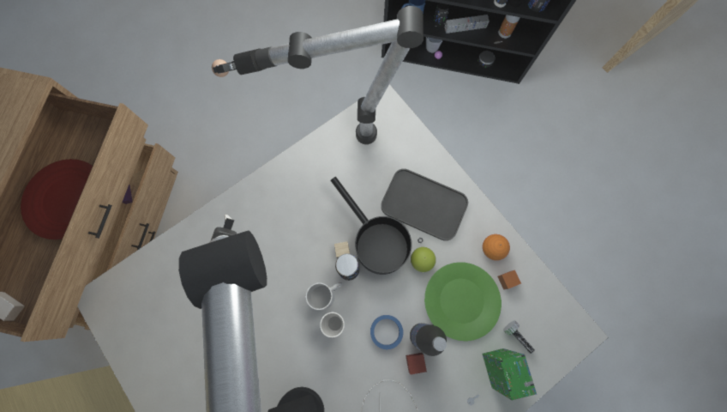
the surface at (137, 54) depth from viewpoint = 2.22 meters
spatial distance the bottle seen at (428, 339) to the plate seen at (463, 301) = 0.29 meters
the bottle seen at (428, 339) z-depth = 0.98 meters
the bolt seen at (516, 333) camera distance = 1.18 meters
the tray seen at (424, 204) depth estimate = 1.31 meters
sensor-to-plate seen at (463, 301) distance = 1.23 meters
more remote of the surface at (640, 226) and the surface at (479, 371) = the surface at (640, 226)
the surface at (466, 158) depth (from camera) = 2.05 meters
